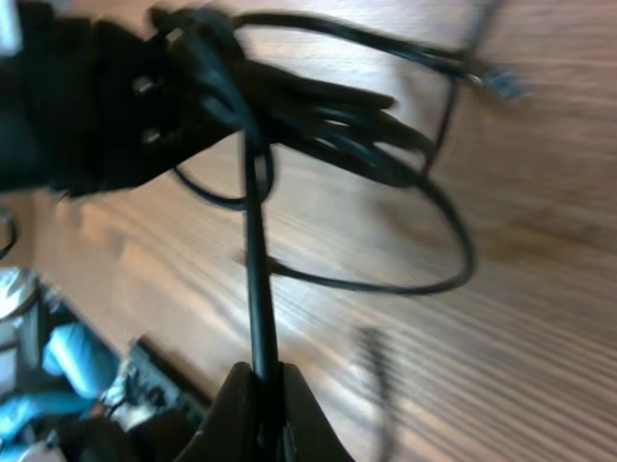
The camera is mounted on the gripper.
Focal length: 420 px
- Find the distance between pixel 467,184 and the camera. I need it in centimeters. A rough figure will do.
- About 27 cm
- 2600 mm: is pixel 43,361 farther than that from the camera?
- No
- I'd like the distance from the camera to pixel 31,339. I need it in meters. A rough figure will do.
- About 1.10 m
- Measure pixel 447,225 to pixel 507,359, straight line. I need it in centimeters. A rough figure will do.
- About 9 cm
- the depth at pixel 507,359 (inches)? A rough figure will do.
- About 10 in
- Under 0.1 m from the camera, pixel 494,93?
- No
